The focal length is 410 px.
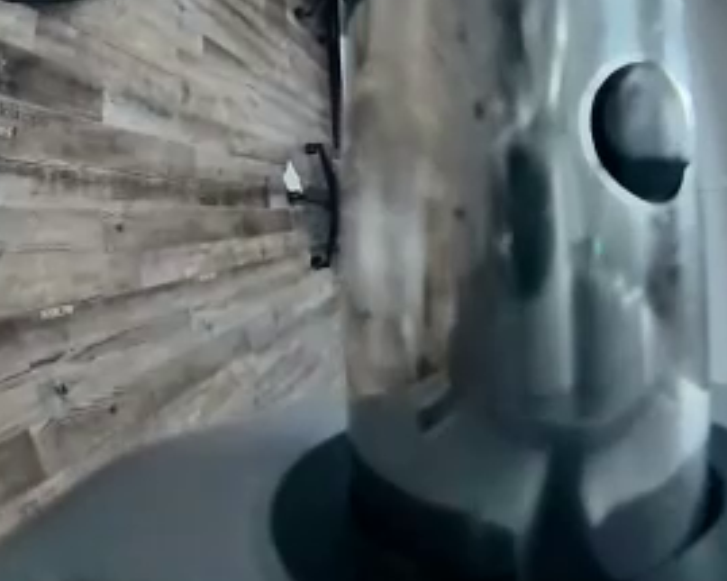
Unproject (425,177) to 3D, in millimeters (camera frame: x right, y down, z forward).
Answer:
(9, -17, 61)

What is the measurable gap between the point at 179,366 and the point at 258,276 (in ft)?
1.811

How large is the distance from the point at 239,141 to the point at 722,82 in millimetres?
3074

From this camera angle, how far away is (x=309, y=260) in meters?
2.238

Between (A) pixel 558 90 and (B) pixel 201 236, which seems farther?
(B) pixel 201 236

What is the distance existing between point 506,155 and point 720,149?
314.7 centimetres

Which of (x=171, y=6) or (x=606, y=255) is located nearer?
(x=606, y=255)

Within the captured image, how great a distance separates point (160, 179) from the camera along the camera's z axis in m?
1.186

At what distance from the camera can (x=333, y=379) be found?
244.9 centimetres

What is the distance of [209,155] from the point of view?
1.397m

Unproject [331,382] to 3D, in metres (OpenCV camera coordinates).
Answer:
(-0.183, 0.502, 2.410)

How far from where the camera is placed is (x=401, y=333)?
0.069 m

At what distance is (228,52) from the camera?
1433mm

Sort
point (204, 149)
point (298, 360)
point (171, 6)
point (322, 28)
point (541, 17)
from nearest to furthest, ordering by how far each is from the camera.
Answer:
point (541, 17) → point (171, 6) → point (204, 149) → point (298, 360) → point (322, 28)

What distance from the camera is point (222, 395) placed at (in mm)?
1459

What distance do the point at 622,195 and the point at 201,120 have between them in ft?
4.970

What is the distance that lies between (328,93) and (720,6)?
2.998 meters

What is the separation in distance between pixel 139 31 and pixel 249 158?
2.277ft

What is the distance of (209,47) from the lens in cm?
131.8

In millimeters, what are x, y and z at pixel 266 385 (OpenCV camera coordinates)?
(-383, 372, 1738)

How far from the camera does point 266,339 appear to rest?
1.776 m

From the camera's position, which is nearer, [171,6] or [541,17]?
[541,17]

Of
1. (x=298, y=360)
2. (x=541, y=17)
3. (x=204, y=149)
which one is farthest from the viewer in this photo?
(x=298, y=360)
